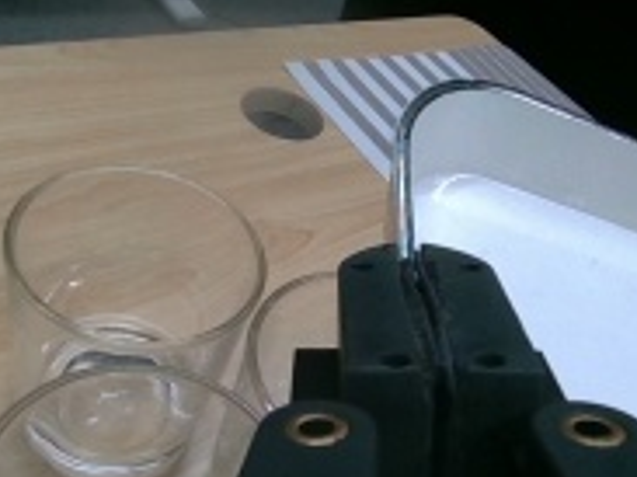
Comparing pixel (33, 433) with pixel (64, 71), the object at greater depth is pixel (64, 71).
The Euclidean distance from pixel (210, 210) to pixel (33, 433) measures 9 cm.
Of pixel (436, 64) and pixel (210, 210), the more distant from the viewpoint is pixel (436, 64).
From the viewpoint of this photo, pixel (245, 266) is 23 cm away.
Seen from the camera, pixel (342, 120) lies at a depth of 46 cm.
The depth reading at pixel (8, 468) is 17 cm.
